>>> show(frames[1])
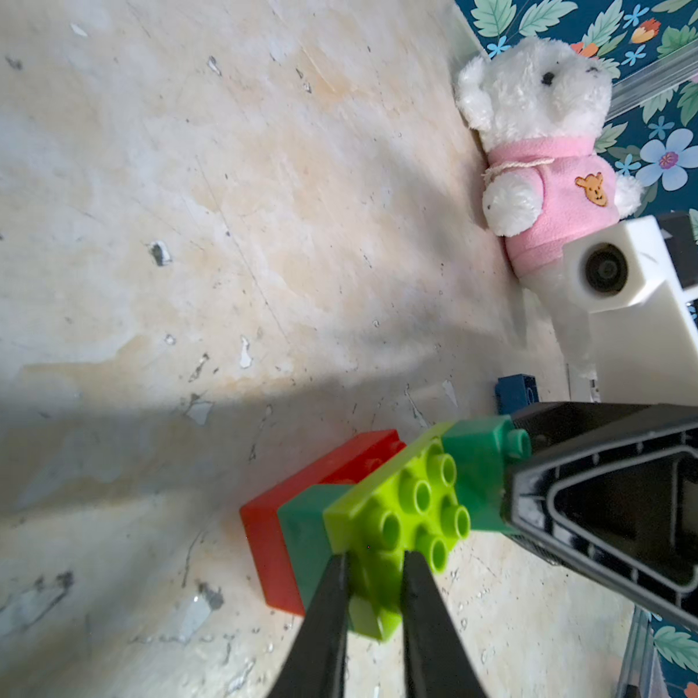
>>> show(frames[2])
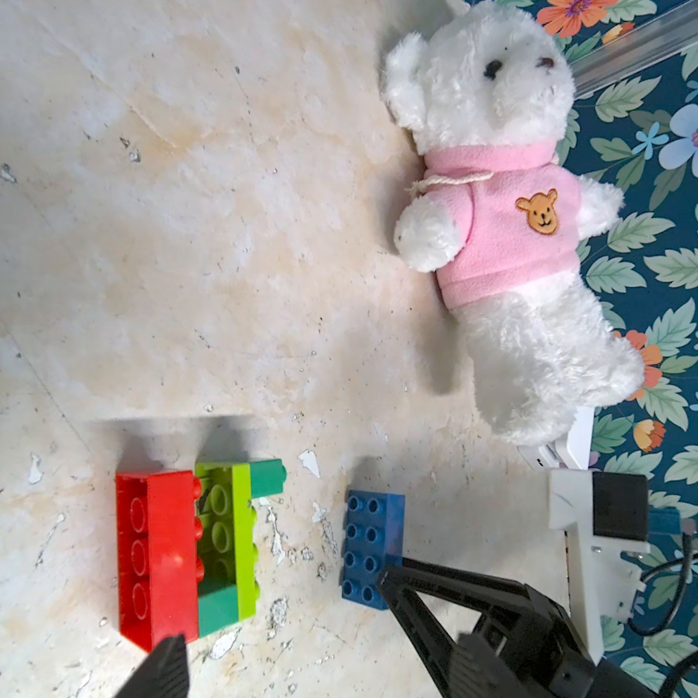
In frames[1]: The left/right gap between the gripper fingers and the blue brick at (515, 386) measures 95 mm right.
